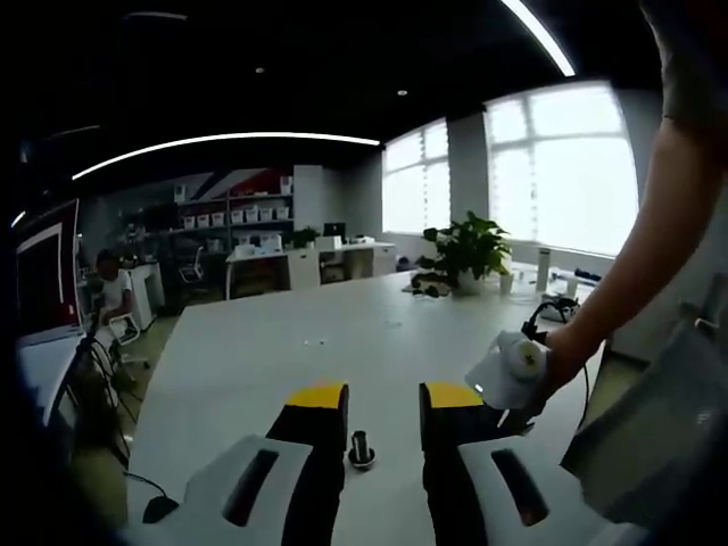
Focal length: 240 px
Taking 40 centimetres as the threshold, is the spot at (298, 295) beyond it from the camera? Return a boolean. Answer: True
I need to know: is the spot at (278, 337) nearer the camera than the spot at (511, 233) is? Return a boolean. Answer: True
Identify the one closer to the camera: the spot at (495, 215) or the spot at (463, 439). Answer: The spot at (463, 439).
